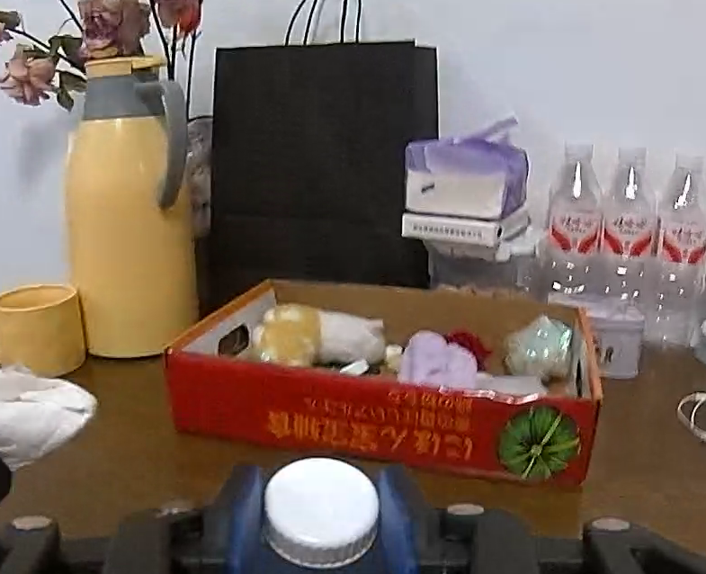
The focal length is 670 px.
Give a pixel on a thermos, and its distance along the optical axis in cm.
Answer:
(130, 249), 63.3 cm

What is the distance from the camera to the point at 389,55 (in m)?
0.655

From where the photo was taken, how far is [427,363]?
0.524 meters

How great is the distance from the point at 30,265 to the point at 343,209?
625mm

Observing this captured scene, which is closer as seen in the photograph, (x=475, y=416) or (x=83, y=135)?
(x=475, y=416)

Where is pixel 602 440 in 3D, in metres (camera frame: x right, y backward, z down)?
(0.203, -0.509, 0.123)

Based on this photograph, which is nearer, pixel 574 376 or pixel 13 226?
pixel 574 376

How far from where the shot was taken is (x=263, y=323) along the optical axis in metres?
0.641

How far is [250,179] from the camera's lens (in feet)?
2.444

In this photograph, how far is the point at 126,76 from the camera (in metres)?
0.613

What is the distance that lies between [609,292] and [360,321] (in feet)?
0.925

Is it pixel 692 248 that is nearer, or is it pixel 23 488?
pixel 23 488

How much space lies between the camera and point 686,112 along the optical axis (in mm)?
659

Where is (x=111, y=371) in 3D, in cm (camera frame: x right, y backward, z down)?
(-23.9, -63.1, 8.2)

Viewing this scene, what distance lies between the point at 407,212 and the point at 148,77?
29.1cm

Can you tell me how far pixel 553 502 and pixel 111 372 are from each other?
1.405 feet

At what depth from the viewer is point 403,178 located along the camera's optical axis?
680 mm

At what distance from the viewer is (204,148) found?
76.6cm

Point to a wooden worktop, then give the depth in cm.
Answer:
(682, 495), 42.5 cm
